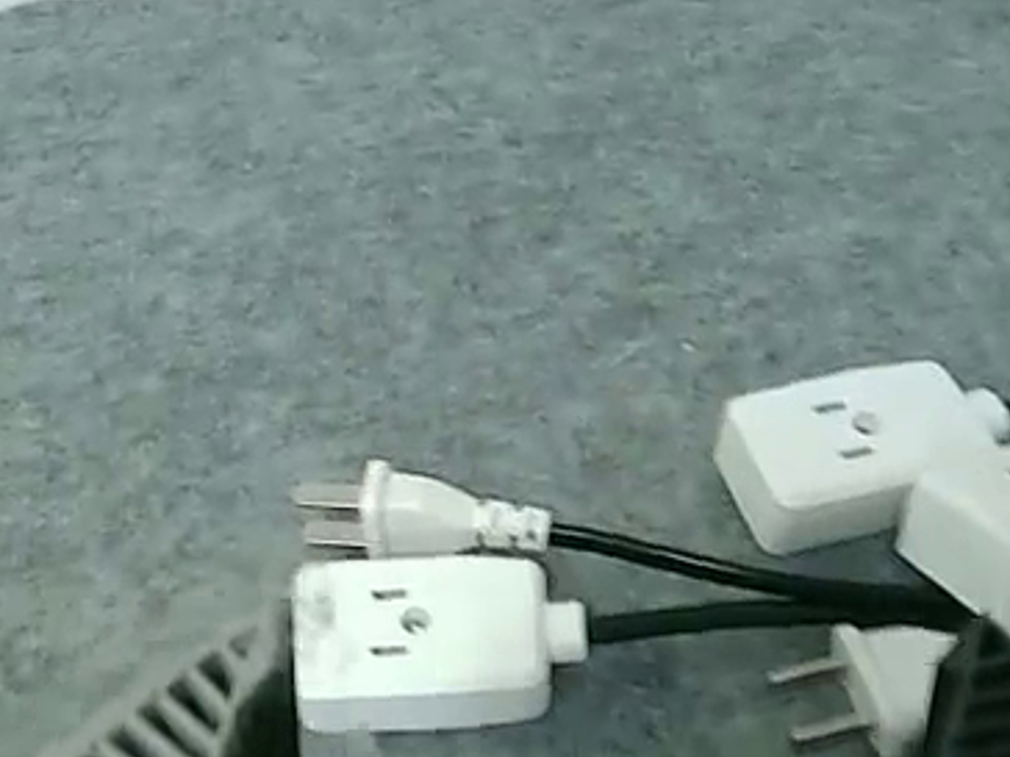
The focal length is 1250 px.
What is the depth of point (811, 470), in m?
0.240
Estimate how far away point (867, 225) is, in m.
0.304
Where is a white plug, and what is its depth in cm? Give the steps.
Location: (819, 458)
Opposite edges: (726, 483), (1007, 418)
Size in the image = √((1007 - 726)² + (483 - 418)²) = 288 px
Actual size ≈ 5.6 cm
Depth = focal length × actual size / size in the image = 1250 × 5.6 / 288 = 24.3 cm
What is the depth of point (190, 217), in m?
0.335
